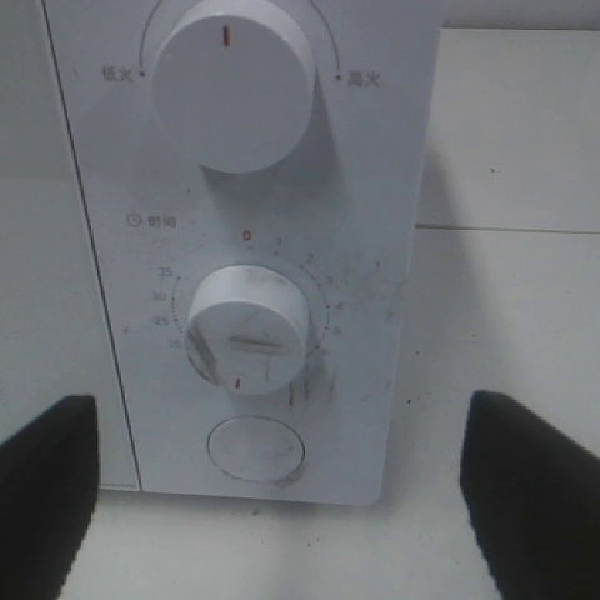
Suppose the power knob at x=234, y=81 doesn't move. Would the round button have to travel farther from the camera or closer to the camera to reach it?
A. farther B. closer

B

Does the power knob at x=234, y=81 need to move down or up in the image so that it reaches the round button?
A. up B. down

B

Would the fingertips go beyond being level with the timer knob at x=250, y=328 if the gripper moved 0.031 m the way it points?
A. Yes B. No

B

To get the timer knob at x=250, y=328 onto the power knob at x=234, y=81, is the required image direction down or up?
A. up B. down

A

